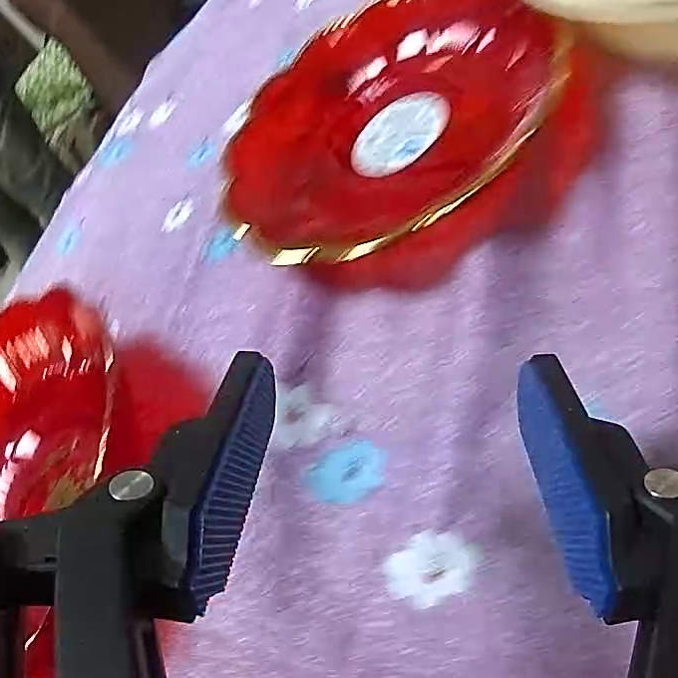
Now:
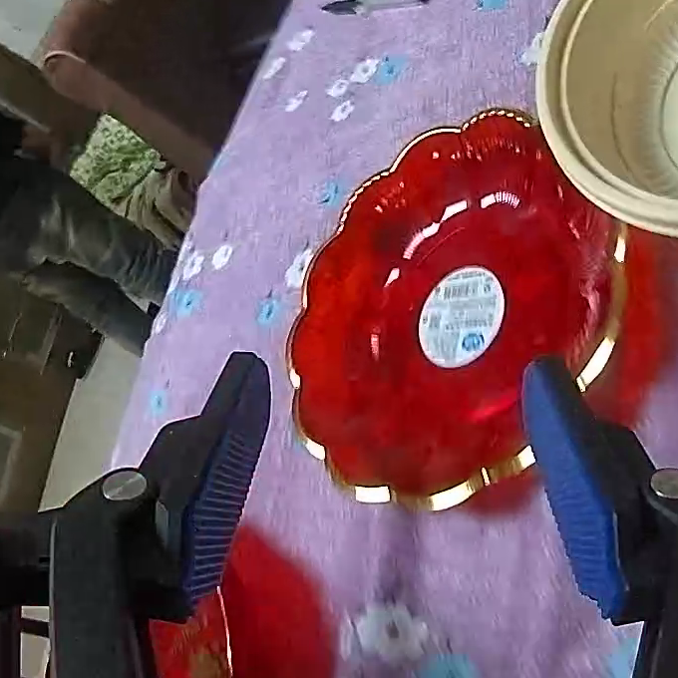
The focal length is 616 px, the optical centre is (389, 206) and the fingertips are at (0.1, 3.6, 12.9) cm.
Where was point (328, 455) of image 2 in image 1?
[251, 231]
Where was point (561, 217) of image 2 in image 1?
[506, 59]
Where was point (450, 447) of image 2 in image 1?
[378, 222]
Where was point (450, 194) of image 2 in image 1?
[405, 40]
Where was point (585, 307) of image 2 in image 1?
[519, 121]
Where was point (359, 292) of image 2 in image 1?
[304, 113]
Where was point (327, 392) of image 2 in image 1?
[258, 187]
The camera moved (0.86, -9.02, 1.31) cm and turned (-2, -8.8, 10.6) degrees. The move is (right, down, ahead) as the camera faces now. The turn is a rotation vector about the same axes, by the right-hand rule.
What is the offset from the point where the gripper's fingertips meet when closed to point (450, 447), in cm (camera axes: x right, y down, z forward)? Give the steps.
Same point in image 1: (378, 222)
Lens distortion: noticeable, but triangulation still works here
With the camera's turn undone = (378, 222) rotated by (2, 8.8, -10.6) degrees = (474, 194)
Shift in y = 194 - 447 = -253 px
Pixels from centre = 194 - 206 = -12 px
Depth = (focal length · move down - pixels from centre · move ahead) / shift = (616 · (-9.02) - (-12) · 1.31) / (-253) = (-5556.32 - (-15.72)) / (-253) = -5540.6 / (-253) = 21.9 cm
Right of the camera ≈ 2.3 cm
Down from the camera ≈ 9.1 cm
From the fingertips = (right, down, depth) - fingertips = (2.3, 9.1, 21.9) - (0.1, 3.6, 12.9) = (2.2, 5.5, 9.0) cm
Is that point where the fingertips would close? no
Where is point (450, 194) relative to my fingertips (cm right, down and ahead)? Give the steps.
Same point in image 1: (405, 40)
Lens distortion: small
With the camera's turn undone = (405, 40) rotated by (2, 8.8, -10.6) degrees = (467, 6)
Shift in y = 6 - 194 = -188 px
Pixels from centre = 6 - 206 = -200 px
Depth = (focal length · move down - pixels from centre · move ahead) / shift = (616 · (-9.02) - (-200) · 1.31) / (-188) = (-5556.32 - (-262)) / (-188) = -5294.32 / (-188) = 28.2 cm
Right of the camera = (x - centre x) · depth / focal length = (450 - 389) · 28.2 / 616 = 2.8 cm
Down from the camera = (y - centre y) · depth / focal length = (194 - 206) · 28.2 / 616 = -0.5 cm
From the fingertips = (right, down, depth) - fingertips = (2.8, -0.5, 28.2) - (0.1, 3.6, 12.9) = (2.7, -4.1, 15.3) cm
Is that point where the fingertips would close? no
